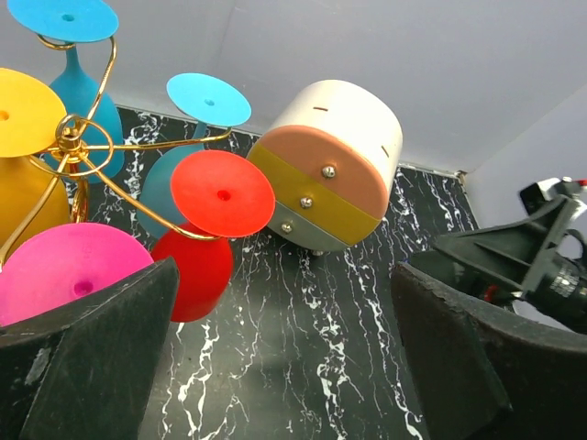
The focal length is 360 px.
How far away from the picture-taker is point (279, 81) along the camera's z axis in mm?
724

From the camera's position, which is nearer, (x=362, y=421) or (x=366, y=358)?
(x=362, y=421)

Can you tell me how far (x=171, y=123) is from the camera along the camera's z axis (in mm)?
720

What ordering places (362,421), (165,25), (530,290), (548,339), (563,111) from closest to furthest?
(548,339) → (530,290) → (362,421) → (165,25) → (563,111)

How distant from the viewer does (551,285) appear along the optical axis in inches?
13.27

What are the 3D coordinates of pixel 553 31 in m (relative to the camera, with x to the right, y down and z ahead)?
(0.524, -0.375, 0.698)

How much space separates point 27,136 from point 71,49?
0.110 meters

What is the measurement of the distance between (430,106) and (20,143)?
0.814 m

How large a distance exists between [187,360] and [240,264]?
17.7cm

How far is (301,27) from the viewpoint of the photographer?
639 mm

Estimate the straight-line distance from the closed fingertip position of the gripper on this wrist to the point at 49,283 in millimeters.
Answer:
122

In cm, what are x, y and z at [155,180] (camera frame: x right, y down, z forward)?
(-13.4, -4.3, 36.6)

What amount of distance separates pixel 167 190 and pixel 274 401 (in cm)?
34.9

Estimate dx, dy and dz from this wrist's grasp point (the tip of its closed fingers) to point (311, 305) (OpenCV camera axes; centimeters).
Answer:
(4.5, 12.6, 47.6)

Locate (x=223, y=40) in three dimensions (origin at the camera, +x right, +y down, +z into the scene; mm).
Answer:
(-114, -326, 641)

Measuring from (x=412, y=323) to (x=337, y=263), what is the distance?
57.9cm

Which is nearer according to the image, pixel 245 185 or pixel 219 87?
pixel 245 185

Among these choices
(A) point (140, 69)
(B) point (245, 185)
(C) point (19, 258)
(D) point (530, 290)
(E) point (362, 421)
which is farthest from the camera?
(A) point (140, 69)

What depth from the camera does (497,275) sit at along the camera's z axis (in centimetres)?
30.9

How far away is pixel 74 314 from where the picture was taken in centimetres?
8.7

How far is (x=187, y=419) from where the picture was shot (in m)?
0.466

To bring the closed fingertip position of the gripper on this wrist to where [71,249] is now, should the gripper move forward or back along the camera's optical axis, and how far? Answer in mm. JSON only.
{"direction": "forward", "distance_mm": 41}

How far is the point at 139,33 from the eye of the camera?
1.999ft

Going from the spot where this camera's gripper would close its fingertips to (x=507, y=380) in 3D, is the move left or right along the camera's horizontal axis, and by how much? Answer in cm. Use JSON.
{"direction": "right", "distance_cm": 4.5}

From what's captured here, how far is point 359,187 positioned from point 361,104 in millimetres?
139

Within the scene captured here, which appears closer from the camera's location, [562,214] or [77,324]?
[77,324]

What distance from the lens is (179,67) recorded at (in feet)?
2.199
